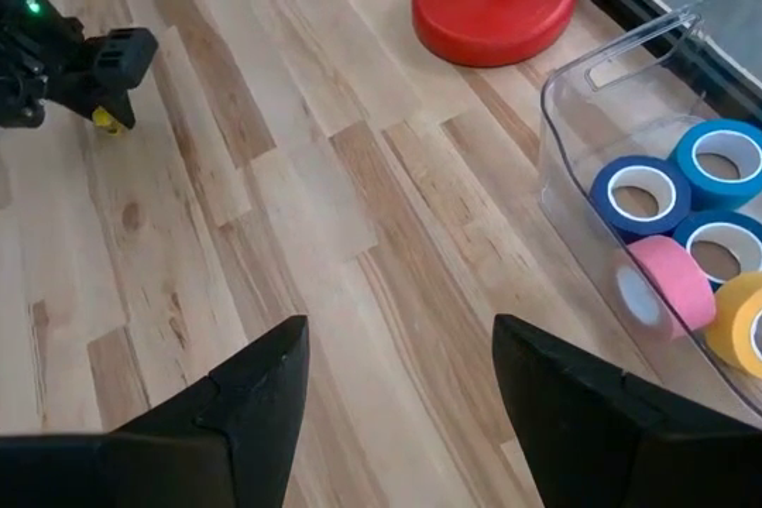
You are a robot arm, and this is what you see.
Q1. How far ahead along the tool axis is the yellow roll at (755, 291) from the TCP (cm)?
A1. 13.2 cm

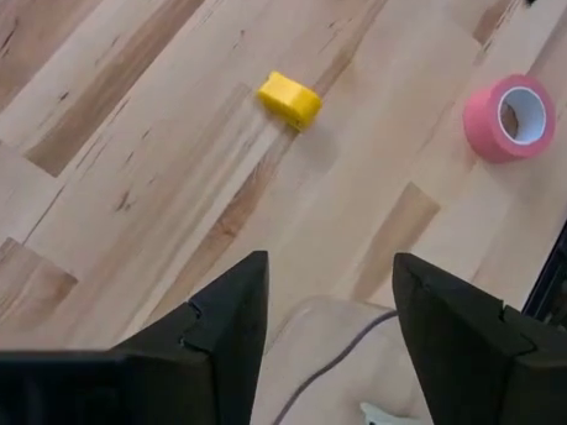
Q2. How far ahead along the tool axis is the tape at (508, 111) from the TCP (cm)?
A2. 22.2 cm

